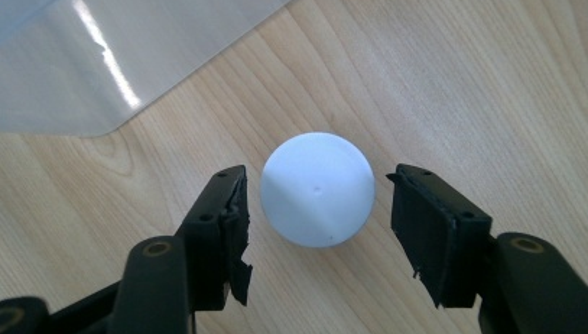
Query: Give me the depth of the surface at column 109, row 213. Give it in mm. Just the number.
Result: 164
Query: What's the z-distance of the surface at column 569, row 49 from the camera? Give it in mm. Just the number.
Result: 157
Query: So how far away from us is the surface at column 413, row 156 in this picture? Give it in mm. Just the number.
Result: 159
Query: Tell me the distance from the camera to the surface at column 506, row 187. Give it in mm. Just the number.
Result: 159
